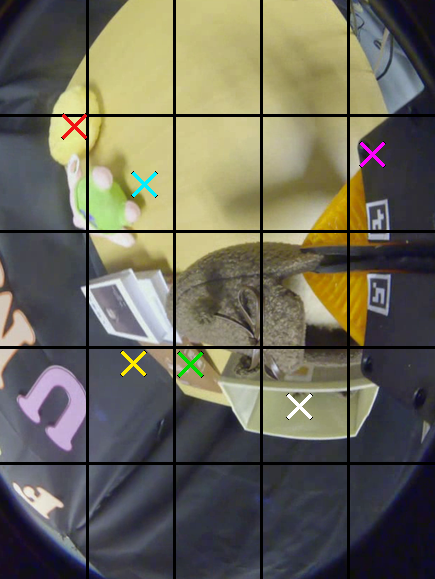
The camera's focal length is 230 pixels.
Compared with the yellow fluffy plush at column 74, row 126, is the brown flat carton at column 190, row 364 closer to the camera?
No
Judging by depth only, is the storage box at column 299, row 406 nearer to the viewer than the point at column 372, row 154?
No
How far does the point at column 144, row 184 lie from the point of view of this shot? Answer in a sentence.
It's roughly 40 centimeters from the lens.
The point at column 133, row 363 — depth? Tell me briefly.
Looks like 90 centimeters.
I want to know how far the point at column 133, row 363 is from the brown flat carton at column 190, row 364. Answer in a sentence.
I'd say 49 centimeters.
